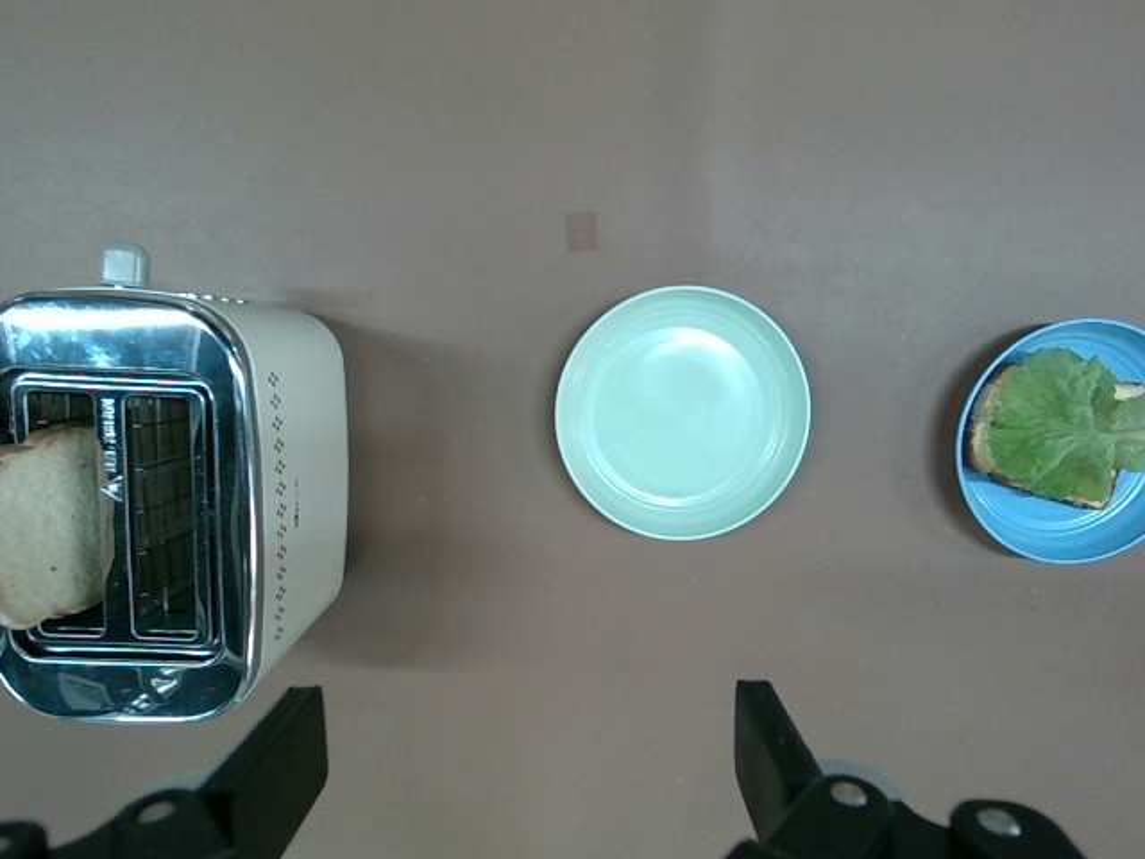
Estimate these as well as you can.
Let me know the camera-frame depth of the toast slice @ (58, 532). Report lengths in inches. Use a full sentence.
The distance between the lens and the toast slice @ (58, 532) is 14.8 in.
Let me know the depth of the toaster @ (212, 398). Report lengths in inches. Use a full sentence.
The distance between the lens and the toaster @ (212, 398) is 14.7 in.
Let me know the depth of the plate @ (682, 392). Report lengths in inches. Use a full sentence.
The distance between the lens and the plate @ (682, 392) is 21.8 in.
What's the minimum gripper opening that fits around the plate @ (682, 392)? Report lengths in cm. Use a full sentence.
To fit around the plate @ (682, 392), the fingers should spread 20.0 cm.
